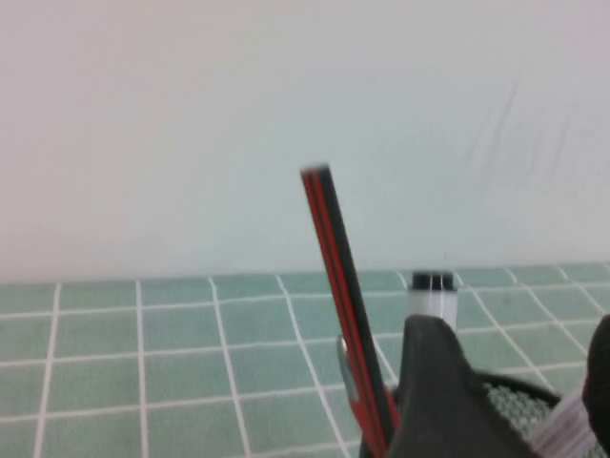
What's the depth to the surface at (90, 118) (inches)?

12.8

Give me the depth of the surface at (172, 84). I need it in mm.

328

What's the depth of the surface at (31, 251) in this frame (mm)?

357

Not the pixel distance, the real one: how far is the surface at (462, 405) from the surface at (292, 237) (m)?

0.346

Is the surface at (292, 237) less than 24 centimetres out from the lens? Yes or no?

no

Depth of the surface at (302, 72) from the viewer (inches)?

13.6

